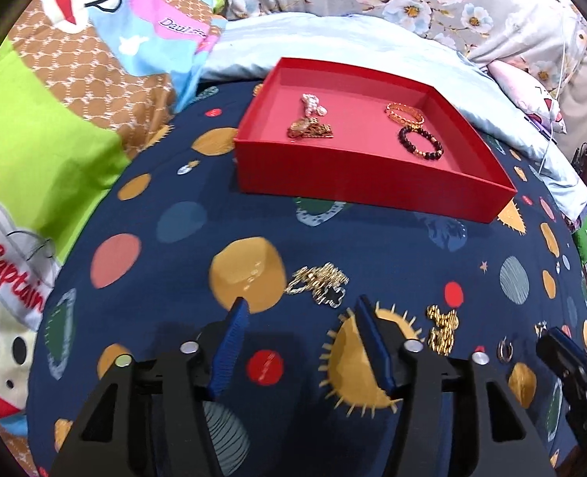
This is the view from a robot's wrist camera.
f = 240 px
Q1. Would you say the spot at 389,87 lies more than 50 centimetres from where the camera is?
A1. no

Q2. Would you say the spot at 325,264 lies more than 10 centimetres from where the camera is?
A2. yes

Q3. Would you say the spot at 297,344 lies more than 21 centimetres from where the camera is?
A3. no

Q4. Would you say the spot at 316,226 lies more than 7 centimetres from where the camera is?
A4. yes

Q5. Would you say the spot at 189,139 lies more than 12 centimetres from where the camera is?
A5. yes

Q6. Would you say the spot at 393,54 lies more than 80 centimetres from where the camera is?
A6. no

